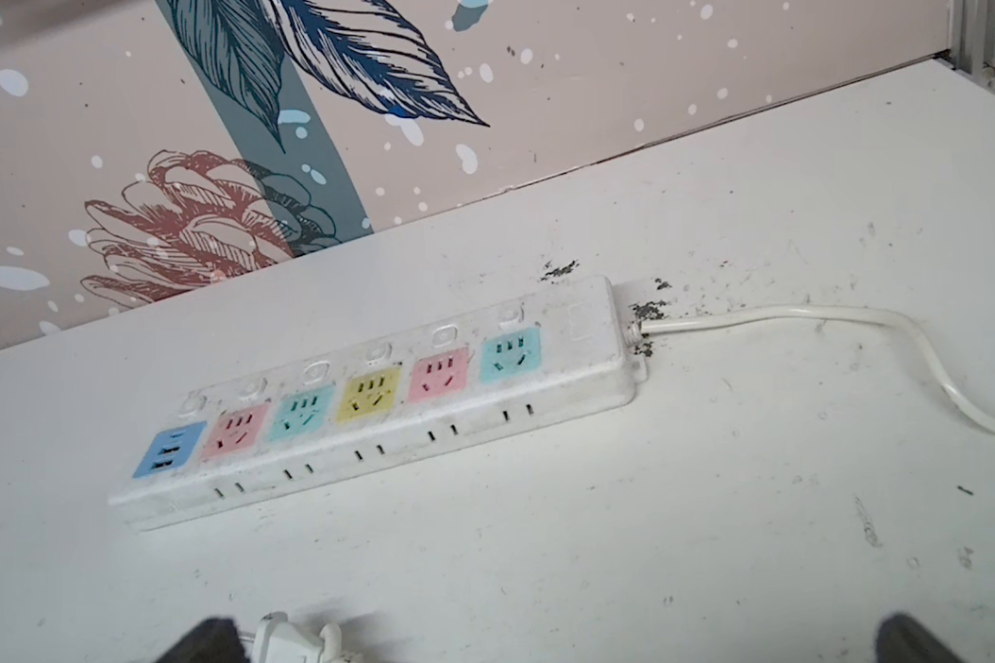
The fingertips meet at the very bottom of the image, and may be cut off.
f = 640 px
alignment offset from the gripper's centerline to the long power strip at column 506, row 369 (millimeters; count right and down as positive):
[-24, 104]
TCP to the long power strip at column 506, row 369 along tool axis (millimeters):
222
